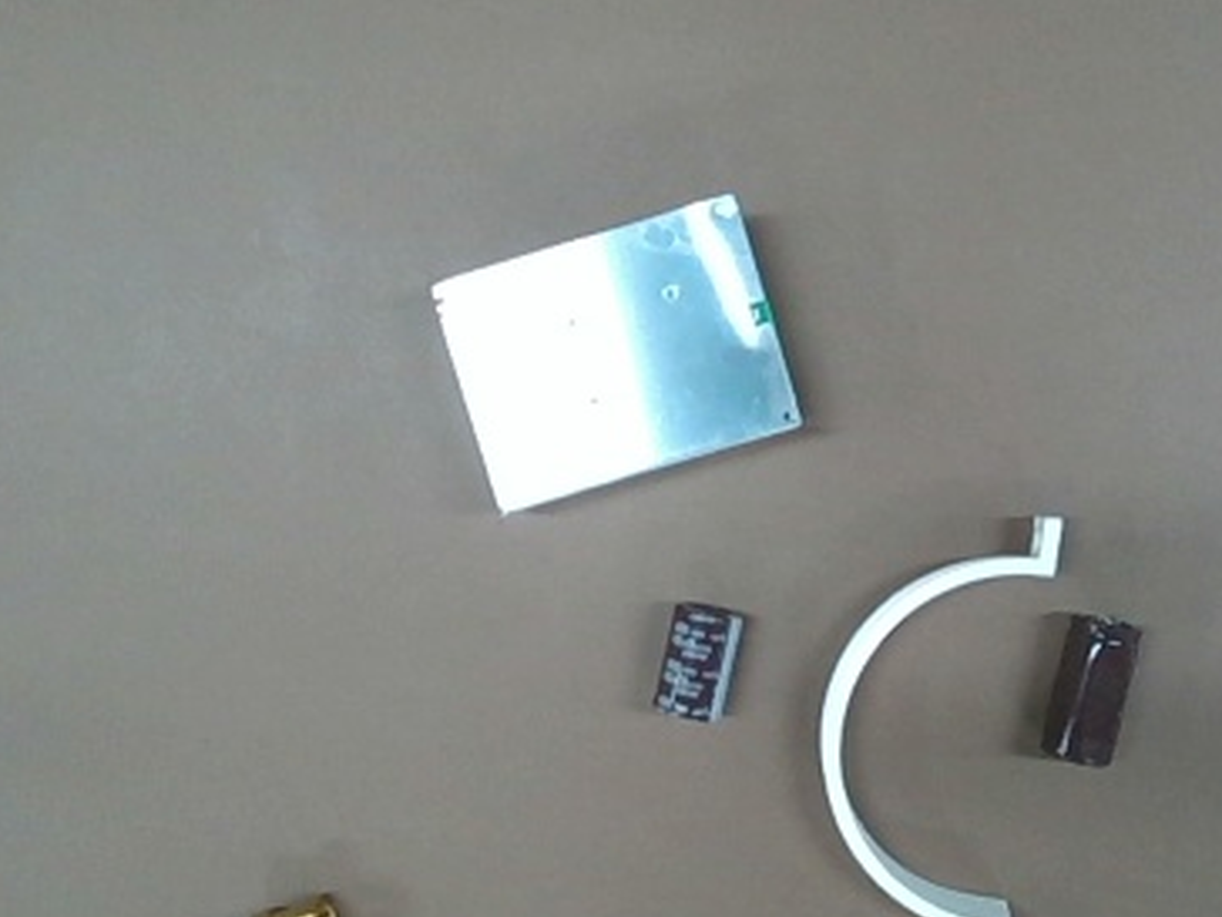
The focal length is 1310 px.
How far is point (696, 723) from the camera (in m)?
0.58
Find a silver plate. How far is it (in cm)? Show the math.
Location: (622, 347)
Edges: (468, 400), (770, 308)
Size in pixels = √((770 - 468)² + (400 - 308)²) = 316 px
True size ≈ 12.9 cm
Depth = focal length · true size / size in pixels = 1310 · 12.9 / 316 = 53.5 cm
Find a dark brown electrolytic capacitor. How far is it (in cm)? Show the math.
Location: (1099, 656)
Edges: (1073, 762), (1107, 618)
Size in pixels = √((1107 - 1073)² + (762 - 618)²) = 148 px
True size ≈ 6.2 cm
Depth = focal length · true size / size in pixels = 1310 · 6.2 / 148 = 54.9 cm
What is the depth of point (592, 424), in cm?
53.4
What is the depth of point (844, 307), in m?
0.57
